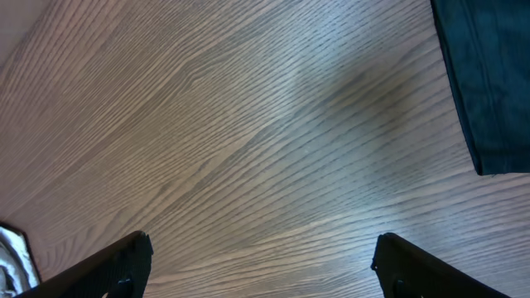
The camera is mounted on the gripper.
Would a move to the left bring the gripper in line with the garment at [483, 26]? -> no
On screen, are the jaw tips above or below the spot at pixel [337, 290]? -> above
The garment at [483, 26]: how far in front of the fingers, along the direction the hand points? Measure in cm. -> 14.8 cm
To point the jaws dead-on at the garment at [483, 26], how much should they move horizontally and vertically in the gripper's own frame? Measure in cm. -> right 16.4 cm and up 7.2 cm
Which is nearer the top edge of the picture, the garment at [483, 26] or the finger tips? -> the garment at [483, 26]
